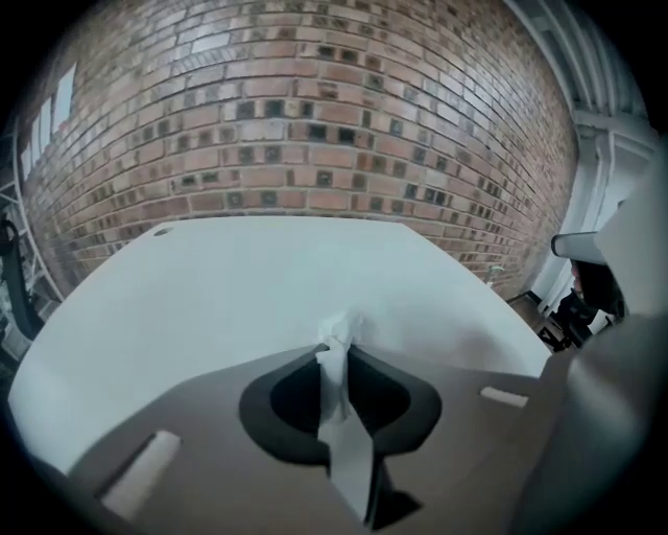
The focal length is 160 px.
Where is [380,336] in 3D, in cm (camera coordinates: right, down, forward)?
(4.7, 7.1, 14.5)

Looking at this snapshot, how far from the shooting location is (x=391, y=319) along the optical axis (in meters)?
0.16

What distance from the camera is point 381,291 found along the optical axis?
20.4 centimetres

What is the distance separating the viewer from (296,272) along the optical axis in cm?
22.1

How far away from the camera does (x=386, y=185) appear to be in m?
0.44

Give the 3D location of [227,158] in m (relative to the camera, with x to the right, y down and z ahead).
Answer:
(-0.280, -0.285, 0.321)

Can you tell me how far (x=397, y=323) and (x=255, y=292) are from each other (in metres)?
0.17

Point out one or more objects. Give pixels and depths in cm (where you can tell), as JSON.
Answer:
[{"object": "white table", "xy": [261, 277], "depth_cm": 20.1}, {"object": "tissue", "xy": [339, 334]}, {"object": "brick wall", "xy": [313, 125], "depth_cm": 32.2}]

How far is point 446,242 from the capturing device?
60.3cm

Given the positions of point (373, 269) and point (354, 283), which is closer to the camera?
point (354, 283)

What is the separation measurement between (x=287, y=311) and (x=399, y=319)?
0.12m

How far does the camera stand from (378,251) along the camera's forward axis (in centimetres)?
30.3

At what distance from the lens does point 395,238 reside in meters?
0.37

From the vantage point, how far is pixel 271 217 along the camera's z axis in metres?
0.41

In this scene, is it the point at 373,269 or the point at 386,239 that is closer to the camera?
the point at 373,269

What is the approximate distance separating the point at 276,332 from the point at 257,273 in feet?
0.34

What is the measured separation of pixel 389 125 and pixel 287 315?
1.732ft

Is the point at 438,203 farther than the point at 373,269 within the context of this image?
Yes
